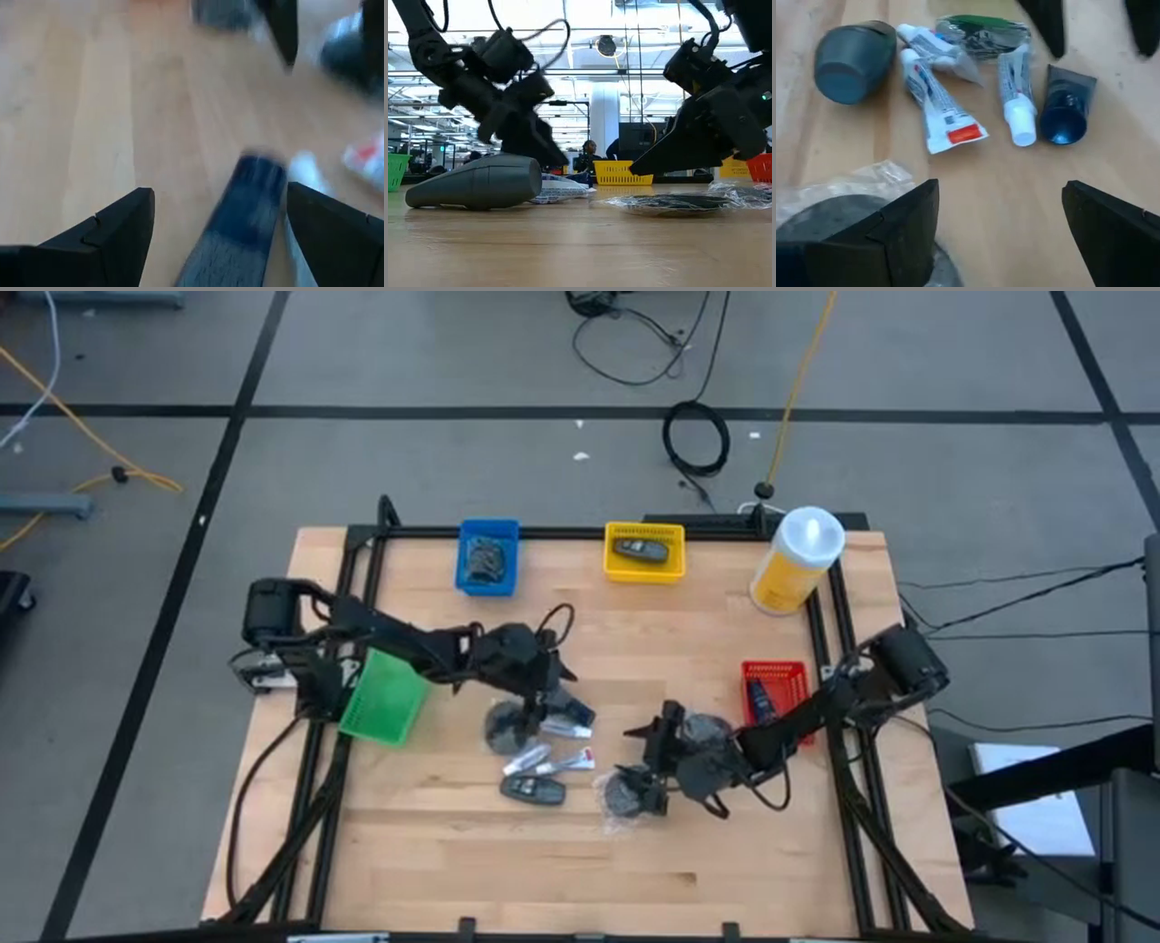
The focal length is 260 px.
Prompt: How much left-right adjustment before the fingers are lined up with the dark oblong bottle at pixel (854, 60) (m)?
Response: 0.082 left

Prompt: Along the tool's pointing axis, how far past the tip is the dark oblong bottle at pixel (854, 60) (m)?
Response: 0.067

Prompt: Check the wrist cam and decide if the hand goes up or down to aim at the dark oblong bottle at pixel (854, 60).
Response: up

